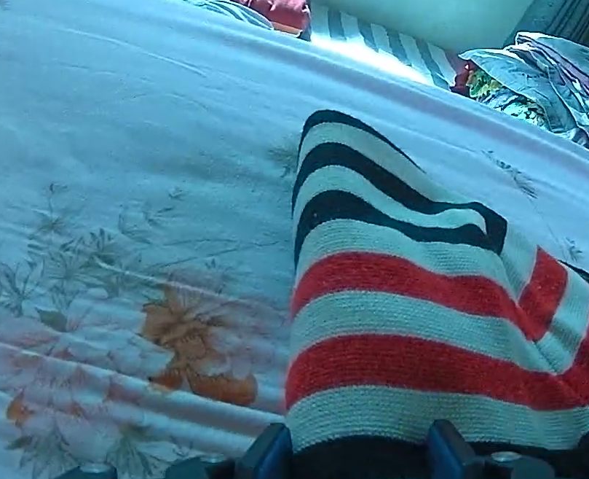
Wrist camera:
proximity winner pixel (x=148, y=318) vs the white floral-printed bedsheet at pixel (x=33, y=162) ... pixel (x=148, y=318)
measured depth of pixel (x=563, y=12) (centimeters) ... 162.4
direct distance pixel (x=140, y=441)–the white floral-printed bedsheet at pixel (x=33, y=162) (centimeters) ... 16.7
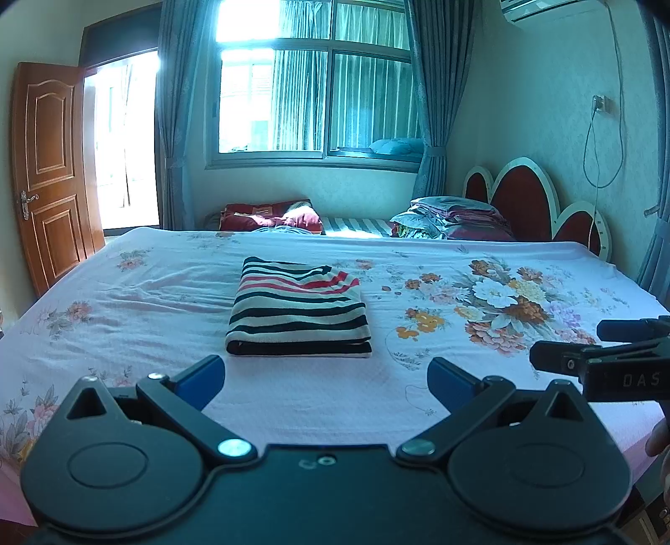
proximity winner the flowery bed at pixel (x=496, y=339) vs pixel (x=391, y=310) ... flowery bed at pixel (x=496, y=339)
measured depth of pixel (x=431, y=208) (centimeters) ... 162.8
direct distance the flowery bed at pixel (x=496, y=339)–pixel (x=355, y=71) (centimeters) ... 226.0
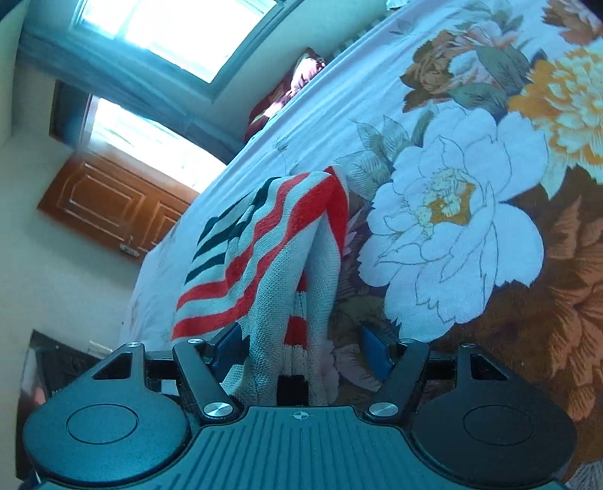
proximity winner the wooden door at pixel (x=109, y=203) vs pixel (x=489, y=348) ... pixel (x=489, y=348)
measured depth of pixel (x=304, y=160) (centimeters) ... 29.8
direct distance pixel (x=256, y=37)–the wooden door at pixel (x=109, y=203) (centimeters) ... 187.0
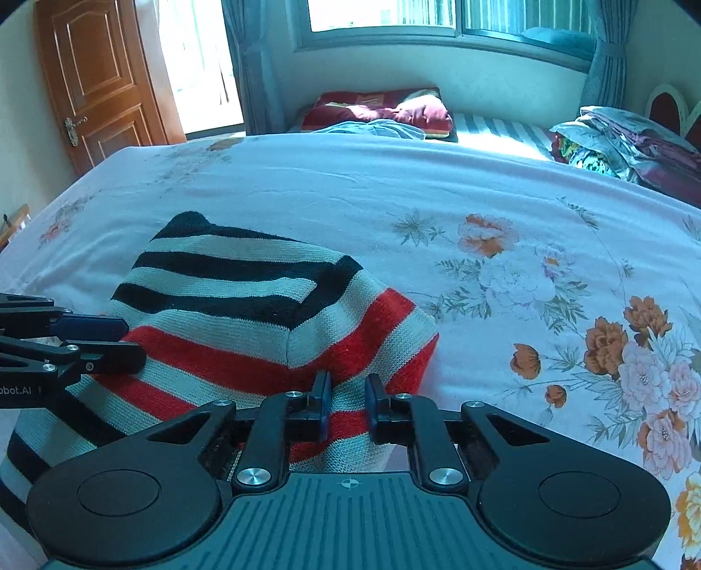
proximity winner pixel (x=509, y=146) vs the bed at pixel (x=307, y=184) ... bed at pixel (x=307, y=184)
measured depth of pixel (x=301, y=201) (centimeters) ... 32.2
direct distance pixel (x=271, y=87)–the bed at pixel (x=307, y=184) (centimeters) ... 160.1
